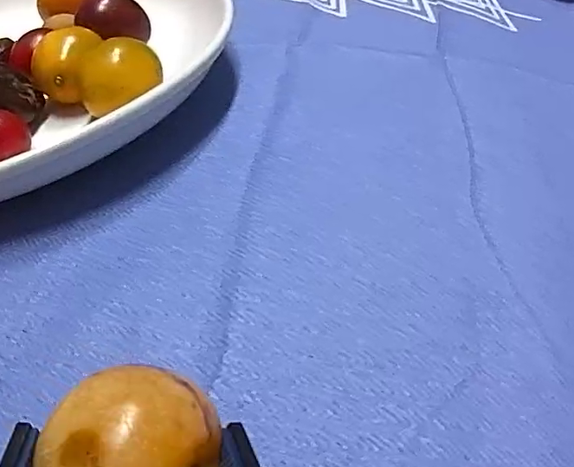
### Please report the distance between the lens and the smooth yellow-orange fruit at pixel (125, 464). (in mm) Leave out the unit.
87

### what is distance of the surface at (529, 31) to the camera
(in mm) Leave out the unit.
332

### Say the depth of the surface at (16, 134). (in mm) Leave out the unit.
194

